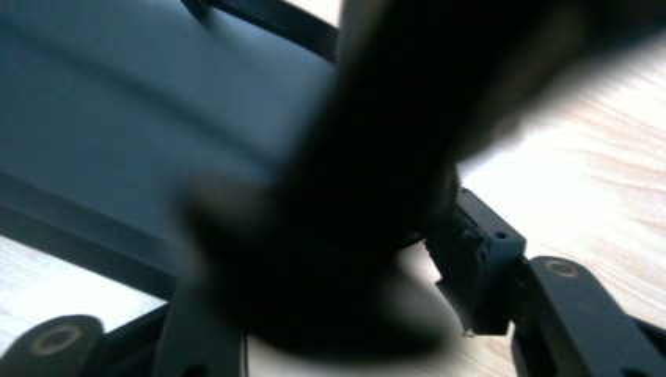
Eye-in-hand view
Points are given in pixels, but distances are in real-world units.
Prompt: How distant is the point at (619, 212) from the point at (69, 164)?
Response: About 32.2 centimeters.

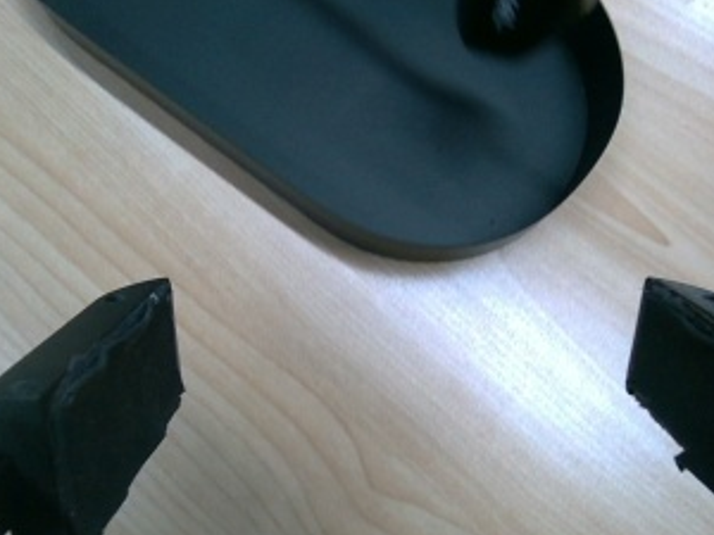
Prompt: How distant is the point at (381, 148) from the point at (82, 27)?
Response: About 15.3 centimeters.

